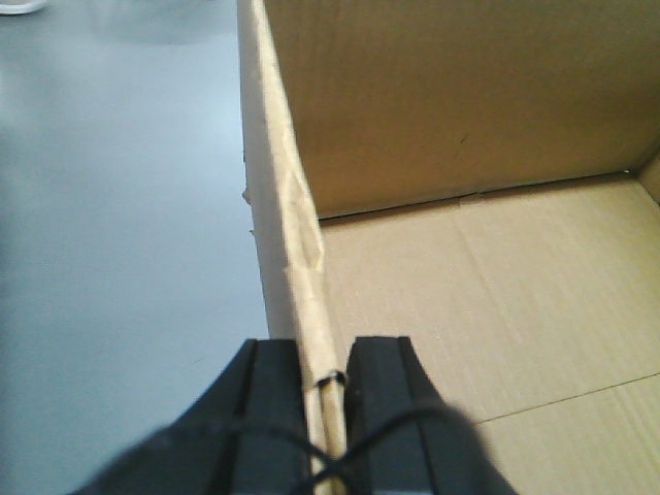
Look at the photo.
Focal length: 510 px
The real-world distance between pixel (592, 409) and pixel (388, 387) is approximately 0.266 metres.
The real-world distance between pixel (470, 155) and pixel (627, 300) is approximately 0.144 metres.
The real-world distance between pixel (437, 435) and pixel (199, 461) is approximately 0.033 metres.
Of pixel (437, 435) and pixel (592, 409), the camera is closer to pixel (437, 435).
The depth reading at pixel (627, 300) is 0.342 metres.
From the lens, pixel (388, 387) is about 0.088 metres away.
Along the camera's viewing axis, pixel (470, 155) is 0.330 metres out.
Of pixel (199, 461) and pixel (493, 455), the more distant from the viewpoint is pixel (493, 455).
